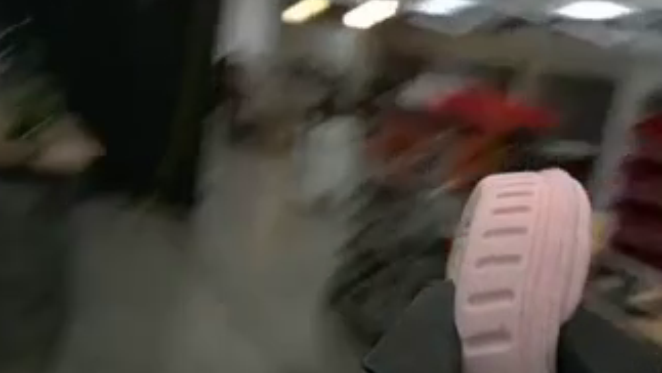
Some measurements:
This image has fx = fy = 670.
Q1. Which one is more in the foreground, pixel (458, 361) or pixel (468, 154)? Tell me briefly.
A1. The nearer one is pixel (458, 361).

Q2. Find the depth of pixel (56, 359). Tell me briefly.
A2. It's roughly 9.4 ft from the lens.

Q3. From this vantage point, how far off is pixel (140, 355)? Tell me briefly.
A3. Around 9.8 ft.

Q4. From this vantage point, how far off is pixel (427, 146)? Tell me briefly.
A4. Estimated at 10.5 ft.

Q5. Range to pixel (302, 101)? Tell me briefly.
A5. The depth is 16.7 ft.

Q6. Quick one: depth of pixel (23, 210)? Tell me briefly.
A6. Looks like 9.1 ft.

